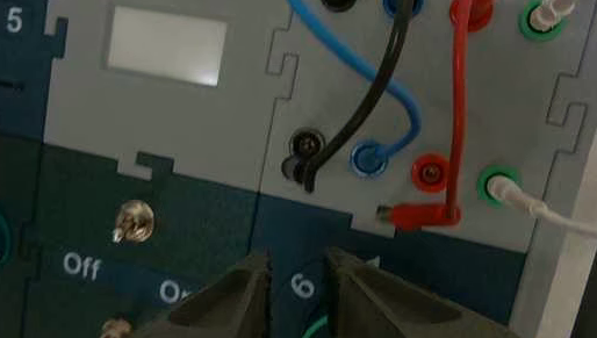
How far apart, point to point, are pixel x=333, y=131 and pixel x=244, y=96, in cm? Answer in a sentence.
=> The actual distance between pixel x=333, y=131 and pixel x=244, y=96 is close to 3.7 centimetres.
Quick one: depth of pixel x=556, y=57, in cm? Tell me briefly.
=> The camera sees pixel x=556, y=57 at a depth of 16.8 centimetres.
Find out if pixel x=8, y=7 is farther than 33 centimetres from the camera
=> no
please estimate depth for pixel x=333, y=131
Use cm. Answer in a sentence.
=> Seen from the camera, pixel x=333, y=131 lies at a depth of 18.4 centimetres.
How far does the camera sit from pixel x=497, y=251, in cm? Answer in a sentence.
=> From the look of it, pixel x=497, y=251 is 17.7 centimetres from the camera.
